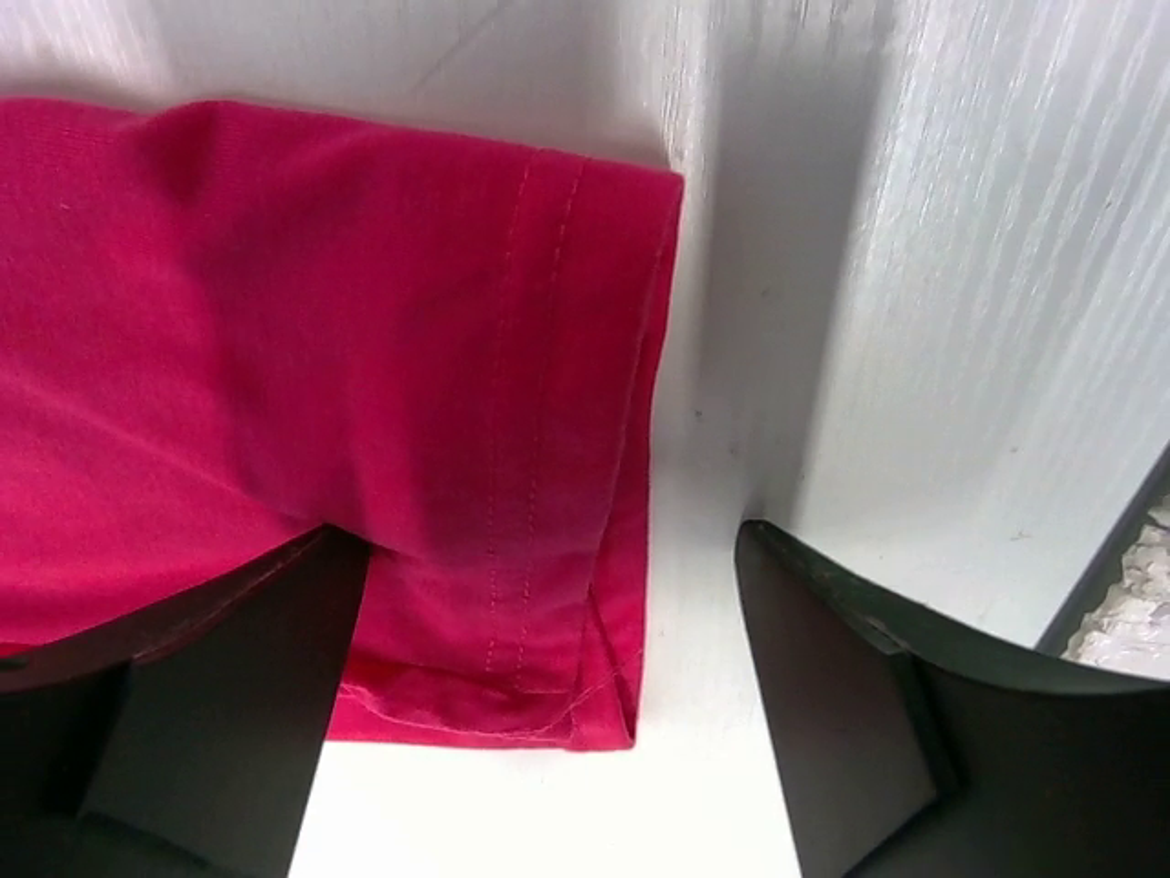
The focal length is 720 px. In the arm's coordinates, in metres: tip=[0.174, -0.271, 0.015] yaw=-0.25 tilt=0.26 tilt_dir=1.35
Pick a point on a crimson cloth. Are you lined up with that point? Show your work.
Crimson cloth: at (282, 321)
Going straight down, the gripper lands at: (551, 532)
Gap right in the image ≈ -0.042 m
Gap up in the image ≈ 0.051 m
Image right, in the arm's axes = (cos(yaw), sin(yaw)) = (cos(-0.25), sin(-0.25)) = (0.969, -0.247)
Image up, in the arm's axes = (-sin(yaw), cos(yaw)) = (0.247, 0.969)
Move = gap right × image right + gap up × image up = -0.042 × (0.969, -0.247) + 0.051 × (0.247, 0.969) = (-0.028, 0.060) m
Target = tip + move = (0.174, -0.271) + (-0.028, 0.060) = (0.146, -0.211) m
Length of the move = √((-0.028)² + 0.060²) = 0.066 m
Lined up (within 0.02 m)? 0.066 ≥ 0.02, so no
